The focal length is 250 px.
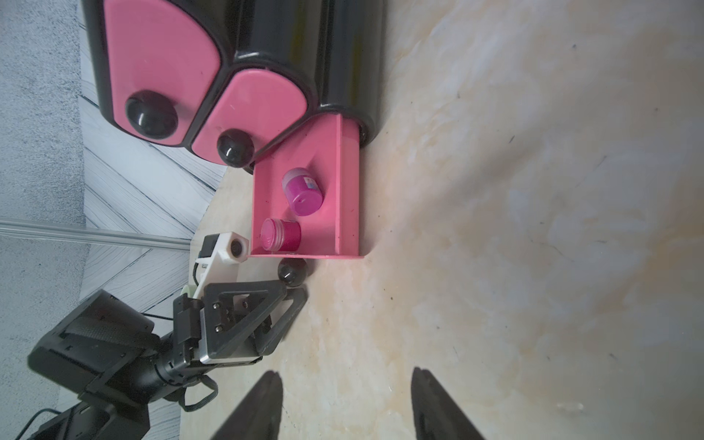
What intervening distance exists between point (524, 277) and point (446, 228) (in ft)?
0.160

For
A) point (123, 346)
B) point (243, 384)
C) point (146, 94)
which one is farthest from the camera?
point (243, 384)

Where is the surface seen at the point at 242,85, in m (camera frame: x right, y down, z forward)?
(-0.067, -0.088, 0.159)

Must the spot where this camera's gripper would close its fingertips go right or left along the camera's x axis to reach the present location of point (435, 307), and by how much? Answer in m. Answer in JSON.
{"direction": "right", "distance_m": 0.055}

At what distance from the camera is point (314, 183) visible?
23.4 cm

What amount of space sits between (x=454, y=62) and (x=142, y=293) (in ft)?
2.913

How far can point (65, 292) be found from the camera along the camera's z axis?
60.9cm

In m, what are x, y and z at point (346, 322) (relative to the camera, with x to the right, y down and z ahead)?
(-0.001, 0.073, 0.214)

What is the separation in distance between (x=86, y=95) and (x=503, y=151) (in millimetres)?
625

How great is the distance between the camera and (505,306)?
129 millimetres

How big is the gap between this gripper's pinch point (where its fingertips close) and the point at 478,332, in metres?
0.083

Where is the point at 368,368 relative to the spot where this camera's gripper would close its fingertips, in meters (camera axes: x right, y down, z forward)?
(0.016, 0.047, 0.094)

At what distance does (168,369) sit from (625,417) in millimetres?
324

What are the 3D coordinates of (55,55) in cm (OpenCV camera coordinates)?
(-43.8, -24.8, 37.1)

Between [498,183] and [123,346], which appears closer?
[498,183]

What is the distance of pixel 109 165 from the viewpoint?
0.528m

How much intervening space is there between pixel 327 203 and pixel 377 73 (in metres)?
0.112

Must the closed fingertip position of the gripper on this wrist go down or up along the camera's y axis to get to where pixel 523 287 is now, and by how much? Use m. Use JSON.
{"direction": "up", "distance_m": 0.025}

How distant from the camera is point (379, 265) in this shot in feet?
0.640

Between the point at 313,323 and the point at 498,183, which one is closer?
the point at 498,183

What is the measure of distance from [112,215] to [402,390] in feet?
2.687

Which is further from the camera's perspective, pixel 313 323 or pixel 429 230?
pixel 313 323

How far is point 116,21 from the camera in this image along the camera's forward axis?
0.124 metres

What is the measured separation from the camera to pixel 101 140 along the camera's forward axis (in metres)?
0.483

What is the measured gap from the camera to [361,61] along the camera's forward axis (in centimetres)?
19.7

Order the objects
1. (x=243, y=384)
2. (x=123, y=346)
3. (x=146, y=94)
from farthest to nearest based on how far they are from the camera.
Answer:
(x=243, y=384) > (x=123, y=346) > (x=146, y=94)

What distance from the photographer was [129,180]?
56.7 centimetres
